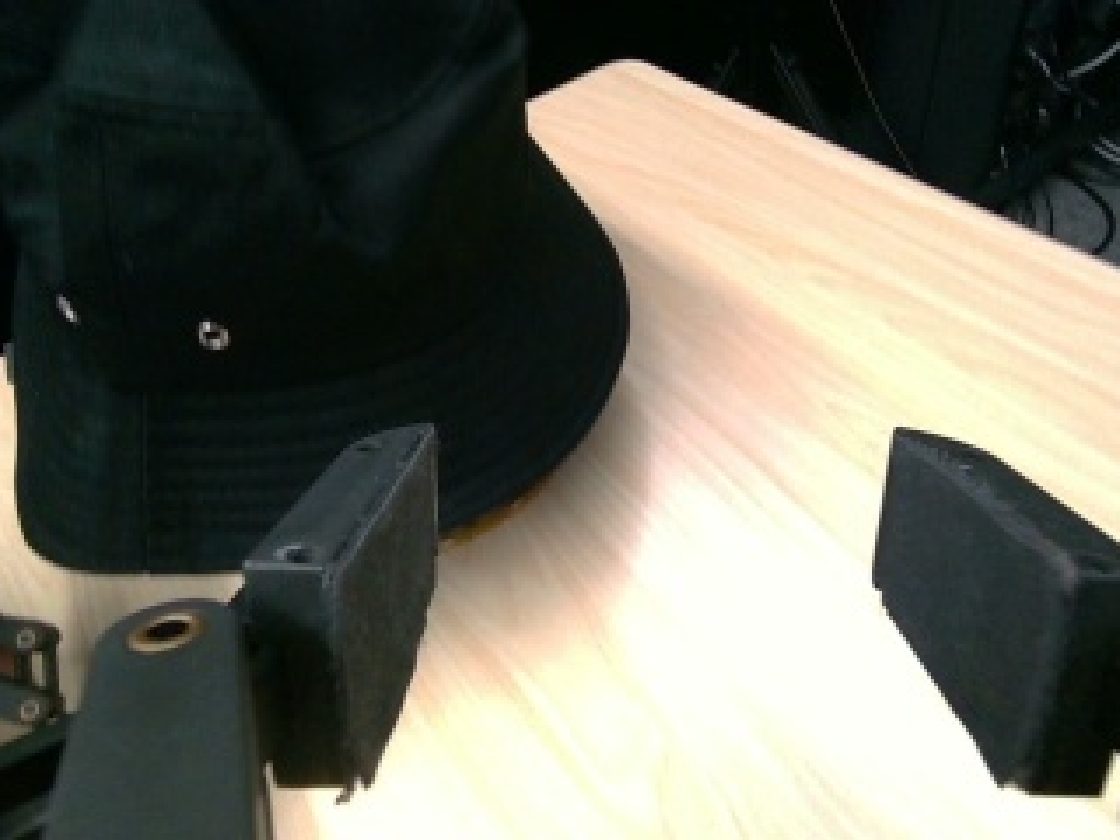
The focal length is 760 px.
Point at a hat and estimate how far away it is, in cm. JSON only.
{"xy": [278, 264], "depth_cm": 21.7}
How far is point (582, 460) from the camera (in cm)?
36.9
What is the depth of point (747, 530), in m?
0.330
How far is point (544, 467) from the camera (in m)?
0.290
